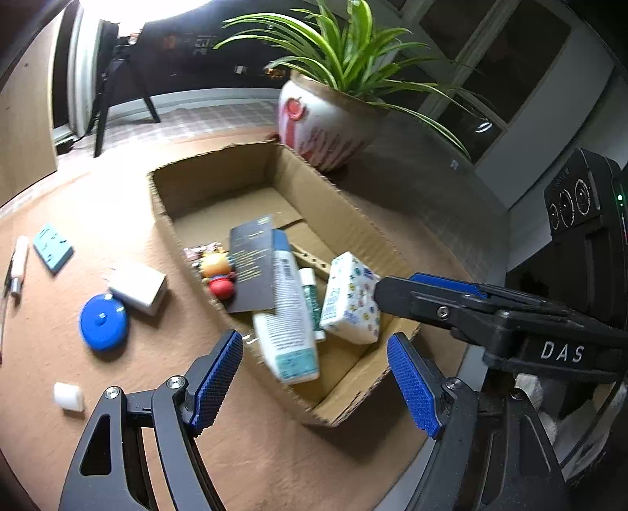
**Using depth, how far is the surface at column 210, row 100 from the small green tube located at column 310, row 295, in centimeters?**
~52 centimeters.

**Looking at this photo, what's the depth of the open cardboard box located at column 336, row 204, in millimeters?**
~262 millimeters.

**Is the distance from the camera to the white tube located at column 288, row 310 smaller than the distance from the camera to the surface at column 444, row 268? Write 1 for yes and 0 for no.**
1

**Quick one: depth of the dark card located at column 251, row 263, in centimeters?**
~21 centimeters.

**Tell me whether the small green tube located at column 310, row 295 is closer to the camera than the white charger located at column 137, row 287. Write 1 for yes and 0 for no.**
0

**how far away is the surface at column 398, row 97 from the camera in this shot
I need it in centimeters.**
~111 centimeters.

